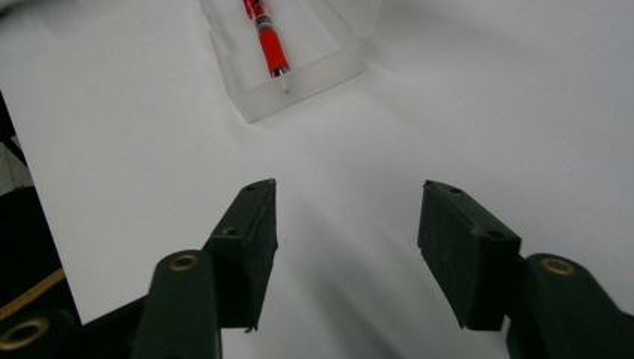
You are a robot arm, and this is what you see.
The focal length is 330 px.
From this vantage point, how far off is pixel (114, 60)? 25.4 centimetres
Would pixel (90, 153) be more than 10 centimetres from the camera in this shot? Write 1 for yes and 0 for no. 1
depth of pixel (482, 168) 13.1 centimetres
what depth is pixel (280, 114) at 17.6 centimetres
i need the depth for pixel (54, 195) 18.5 centimetres
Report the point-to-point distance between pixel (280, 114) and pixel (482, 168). 10.2 centimetres
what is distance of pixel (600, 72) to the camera 14.2 centimetres
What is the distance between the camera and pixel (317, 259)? 12.7 centimetres
